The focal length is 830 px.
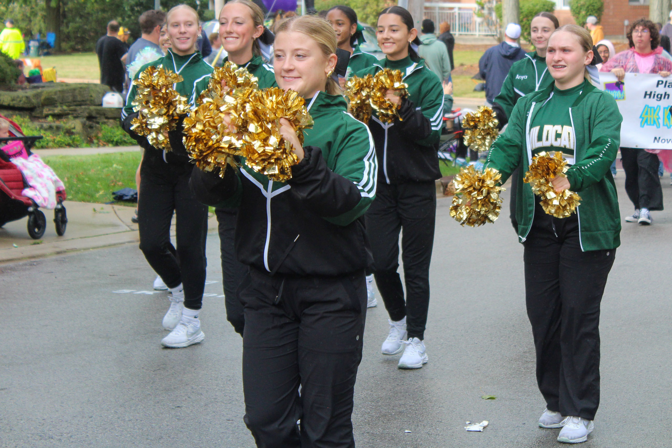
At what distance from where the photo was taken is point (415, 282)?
520 cm

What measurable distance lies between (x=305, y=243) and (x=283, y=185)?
0.75 feet

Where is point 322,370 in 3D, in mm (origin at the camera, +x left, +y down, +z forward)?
(51, 534, 3018)

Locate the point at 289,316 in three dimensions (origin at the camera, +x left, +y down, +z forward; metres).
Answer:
(0.17, 0.35, 3.11)

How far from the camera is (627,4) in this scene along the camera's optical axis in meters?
37.6

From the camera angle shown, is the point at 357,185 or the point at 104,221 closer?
the point at 357,185

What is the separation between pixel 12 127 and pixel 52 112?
6.30 metres

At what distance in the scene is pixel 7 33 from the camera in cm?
2278

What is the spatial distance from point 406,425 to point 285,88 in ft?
6.81

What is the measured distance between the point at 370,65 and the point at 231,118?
2907 millimetres

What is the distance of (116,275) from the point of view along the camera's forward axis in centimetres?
768

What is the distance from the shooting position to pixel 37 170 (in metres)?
8.81

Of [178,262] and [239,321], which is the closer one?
[239,321]

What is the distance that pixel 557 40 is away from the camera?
13.2 feet

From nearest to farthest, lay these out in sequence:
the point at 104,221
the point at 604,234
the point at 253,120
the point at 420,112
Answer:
the point at 253,120 < the point at 604,234 < the point at 420,112 < the point at 104,221

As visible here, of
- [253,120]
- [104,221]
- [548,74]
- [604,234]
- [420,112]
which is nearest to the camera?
[253,120]

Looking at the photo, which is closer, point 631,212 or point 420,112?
point 420,112

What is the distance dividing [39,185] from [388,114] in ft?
17.2

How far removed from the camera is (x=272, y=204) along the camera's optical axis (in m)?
3.06

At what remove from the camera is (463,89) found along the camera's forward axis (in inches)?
1053

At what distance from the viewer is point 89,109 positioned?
1543cm

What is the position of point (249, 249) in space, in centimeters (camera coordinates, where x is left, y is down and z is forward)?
(33, 10, 314)
